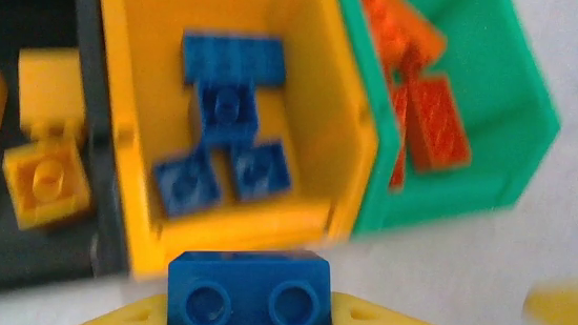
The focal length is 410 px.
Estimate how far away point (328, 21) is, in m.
0.213
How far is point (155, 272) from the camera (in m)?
0.200
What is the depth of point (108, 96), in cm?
17.5
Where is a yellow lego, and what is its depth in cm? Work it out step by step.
Pixel: (47, 183)
Edge pixels: (37, 143), (57, 221)
Span in pixels = sqrt((57 - 37)^2 + (221 - 143)^2) = 81 px
Real span: about 3.9 cm
Depth = focal length * real span / span in pixels = 410 * 3.9 / 81 = 19.7 cm
